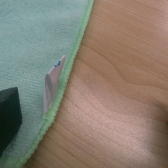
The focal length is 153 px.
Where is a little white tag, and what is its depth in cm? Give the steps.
Pixel: (52, 84)
Edges: (42, 112), (57, 61)
Apparent size = √((57 - 42)² + (112 - 61)²) = 53 px
Physical size ≈ 3.2 cm
Distance from the camera = focal length · physical size / apparent size = 153 · 3.2 / 53 = 9.2 cm
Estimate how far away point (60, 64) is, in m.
0.103
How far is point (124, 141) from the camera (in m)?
0.091
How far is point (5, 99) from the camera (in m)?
0.071
